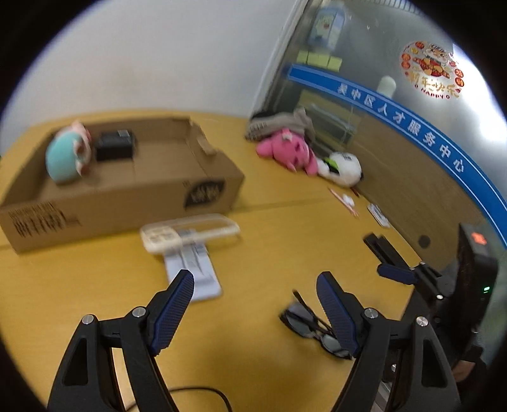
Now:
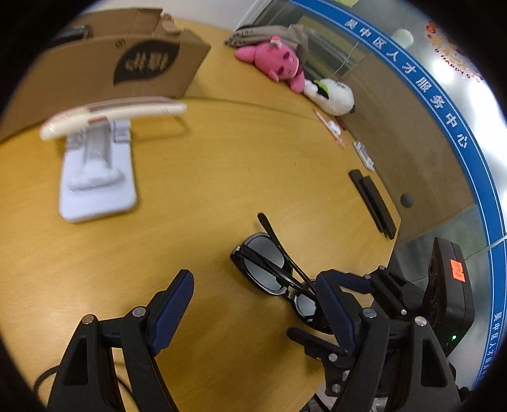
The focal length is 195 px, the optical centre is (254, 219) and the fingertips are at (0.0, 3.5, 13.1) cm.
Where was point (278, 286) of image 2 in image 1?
[309, 332]
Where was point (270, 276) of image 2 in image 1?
[304, 327]
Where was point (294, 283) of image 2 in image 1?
[320, 329]
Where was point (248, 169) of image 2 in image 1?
[285, 260]
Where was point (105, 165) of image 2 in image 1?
[199, 270]
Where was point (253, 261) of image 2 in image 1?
[294, 318]
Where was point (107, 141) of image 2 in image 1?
[195, 255]
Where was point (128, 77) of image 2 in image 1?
[193, 203]
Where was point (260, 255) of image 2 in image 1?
[297, 315]
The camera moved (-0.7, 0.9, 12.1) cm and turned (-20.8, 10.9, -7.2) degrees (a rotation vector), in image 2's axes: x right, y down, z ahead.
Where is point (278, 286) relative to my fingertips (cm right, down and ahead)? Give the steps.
In image 1: (309, 332)
Lens distortion: too large to triangulate
Depth by eye ≈ 16.9 cm
Right of the camera ≈ 2.1 cm
Down from the camera ≈ 6.1 cm
From the fingertips = (right, down, depth) − fingertips = (2.1, 6.1, 16.9) − (0.0, 3.5, 13.1) = (2.1, 2.6, 3.8) cm
Is that point where the fingertips would close? no
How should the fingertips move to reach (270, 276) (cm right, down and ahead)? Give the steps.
In image 1: (304, 327)
Lens distortion: too large to triangulate
Depth by eye ≈ 16.8 cm
Right of the camera ≈ 1.4 cm
Down from the camera ≈ 5.1 cm
From the fingertips = (right, down, depth) − fingertips = (1.4, 5.1, 16.8) − (0.0, 3.5, 13.1) = (1.4, 1.6, 3.7) cm
Is that point where the fingertips would close? no
